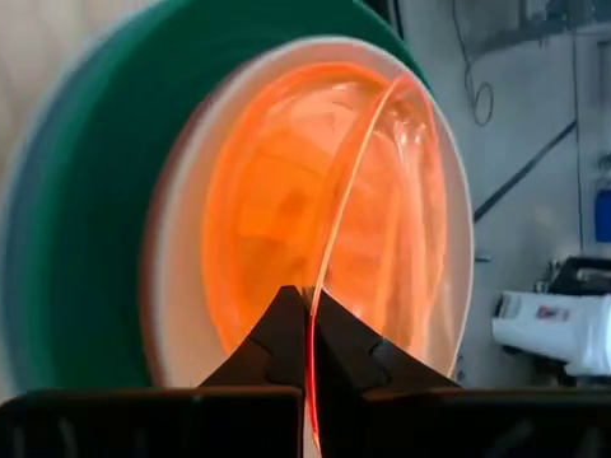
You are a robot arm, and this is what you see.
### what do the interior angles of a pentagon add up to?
540 degrees

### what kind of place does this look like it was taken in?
it looks like an indoor workspace or lab, with a pale floor and some equipment and cables around.

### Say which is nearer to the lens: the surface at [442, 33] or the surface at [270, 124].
The surface at [270, 124].

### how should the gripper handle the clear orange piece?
pinch it gently by its thin rim and lift slowly so it doesn't slip or crack.

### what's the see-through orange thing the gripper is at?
a translucent orange plate or shallow dish

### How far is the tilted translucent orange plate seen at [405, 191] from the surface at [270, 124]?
0.078 metres.

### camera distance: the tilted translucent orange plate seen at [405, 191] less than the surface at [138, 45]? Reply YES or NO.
NO.

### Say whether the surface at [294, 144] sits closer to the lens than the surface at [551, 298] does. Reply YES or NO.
YES.

